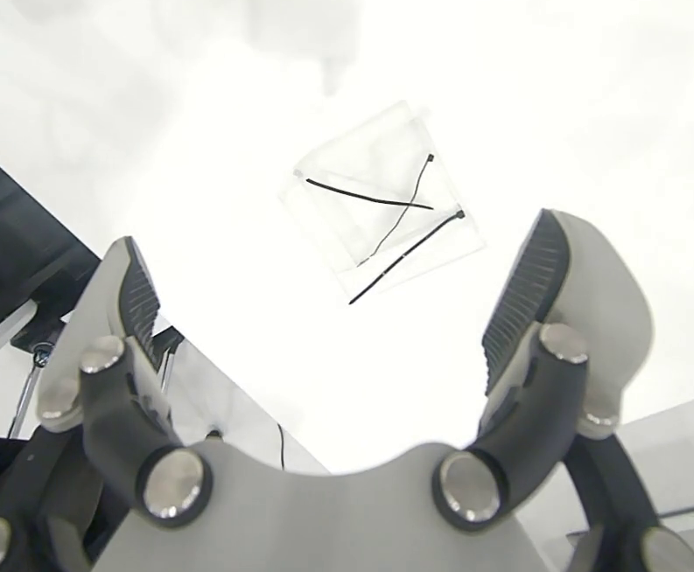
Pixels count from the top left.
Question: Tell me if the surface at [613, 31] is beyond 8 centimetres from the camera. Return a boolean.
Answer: true

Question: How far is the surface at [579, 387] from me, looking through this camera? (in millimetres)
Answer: 78 millimetres

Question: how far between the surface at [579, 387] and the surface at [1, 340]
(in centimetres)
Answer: 72.8 centimetres

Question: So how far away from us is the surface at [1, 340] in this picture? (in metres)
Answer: 0.563 metres

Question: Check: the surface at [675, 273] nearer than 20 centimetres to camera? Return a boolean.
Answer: false

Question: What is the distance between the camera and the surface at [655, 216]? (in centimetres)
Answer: 26.0 centimetres

